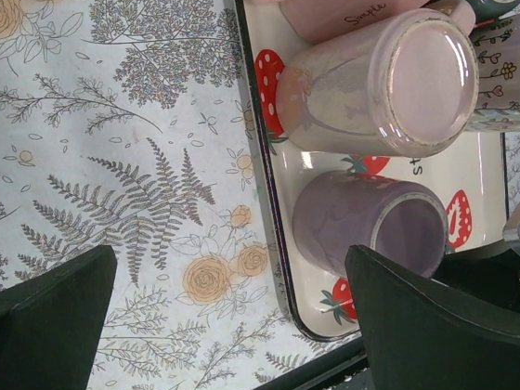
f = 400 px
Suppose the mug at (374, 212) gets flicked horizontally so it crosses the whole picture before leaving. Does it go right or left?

left

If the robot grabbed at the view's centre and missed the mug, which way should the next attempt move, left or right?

right

